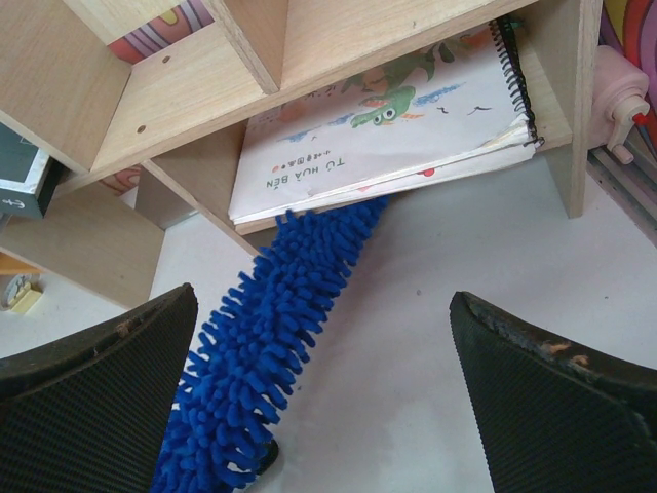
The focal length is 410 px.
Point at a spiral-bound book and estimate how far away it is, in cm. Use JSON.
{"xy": [380, 127], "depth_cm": 37.1}
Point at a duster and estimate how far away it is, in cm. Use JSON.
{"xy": [278, 340], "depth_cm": 31.4}
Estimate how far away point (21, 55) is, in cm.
30.8
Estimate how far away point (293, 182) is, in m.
0.39
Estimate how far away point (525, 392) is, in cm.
9.5
